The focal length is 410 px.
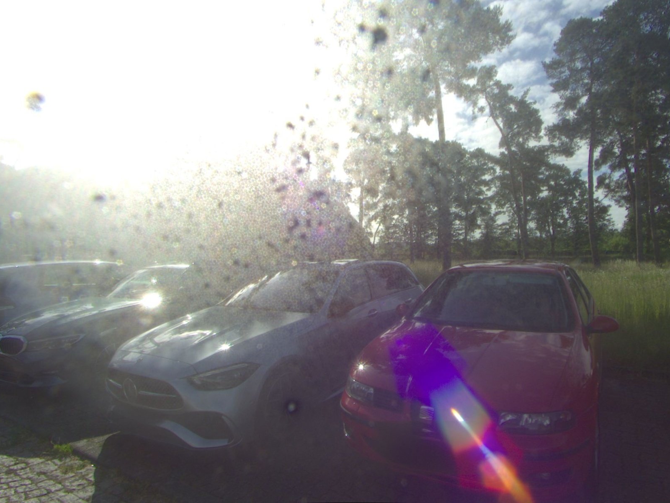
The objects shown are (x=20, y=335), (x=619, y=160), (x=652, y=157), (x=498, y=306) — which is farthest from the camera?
(x=619, y=160)

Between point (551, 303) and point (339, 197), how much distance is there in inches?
411

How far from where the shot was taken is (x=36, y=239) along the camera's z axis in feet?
218

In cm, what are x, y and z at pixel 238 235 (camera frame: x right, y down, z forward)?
(-666, -107, 2893)

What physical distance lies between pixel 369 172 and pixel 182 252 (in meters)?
57.6

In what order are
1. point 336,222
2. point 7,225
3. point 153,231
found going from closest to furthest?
1. point 336,222
2. point 153,231
3. point 7,225

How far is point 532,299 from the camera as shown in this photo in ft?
16.1

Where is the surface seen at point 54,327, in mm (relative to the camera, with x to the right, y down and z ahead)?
(-3103, 808, 4676)

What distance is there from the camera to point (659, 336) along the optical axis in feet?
16.9

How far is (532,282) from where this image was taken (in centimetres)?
365

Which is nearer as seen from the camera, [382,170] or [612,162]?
[382,170]

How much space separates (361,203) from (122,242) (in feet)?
108

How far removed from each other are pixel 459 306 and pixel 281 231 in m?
7.39

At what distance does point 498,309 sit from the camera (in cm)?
436

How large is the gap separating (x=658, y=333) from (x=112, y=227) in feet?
200

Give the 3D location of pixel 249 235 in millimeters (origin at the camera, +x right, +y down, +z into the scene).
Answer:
(-5846, -1056, 28547)

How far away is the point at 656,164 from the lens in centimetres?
4115

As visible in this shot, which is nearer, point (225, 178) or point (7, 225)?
point (225, 178)

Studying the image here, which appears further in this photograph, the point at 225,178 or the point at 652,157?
the point at 652,157

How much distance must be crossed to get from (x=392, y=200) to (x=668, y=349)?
54.4 metres

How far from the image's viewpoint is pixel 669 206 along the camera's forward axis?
134 ft

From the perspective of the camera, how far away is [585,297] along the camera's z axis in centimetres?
383

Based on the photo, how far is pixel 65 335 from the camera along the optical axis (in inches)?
183
